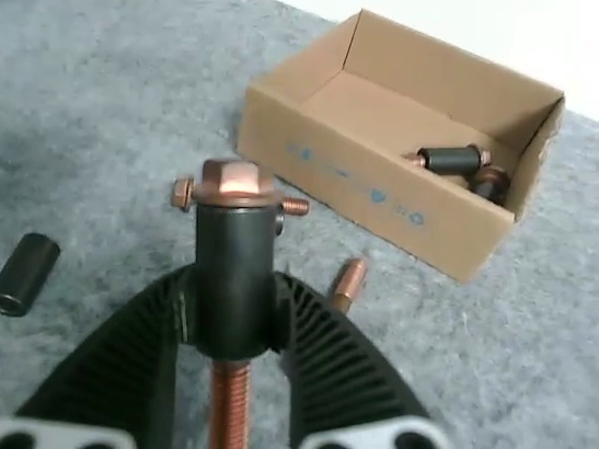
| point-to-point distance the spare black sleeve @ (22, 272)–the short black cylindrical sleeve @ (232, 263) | 14.3 centimetres. |
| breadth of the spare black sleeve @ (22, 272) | 1.8 centimetres. |
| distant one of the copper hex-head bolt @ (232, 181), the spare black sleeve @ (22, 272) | The spare black sleeve. |
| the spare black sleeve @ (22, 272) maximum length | 3.7 centimetres. |
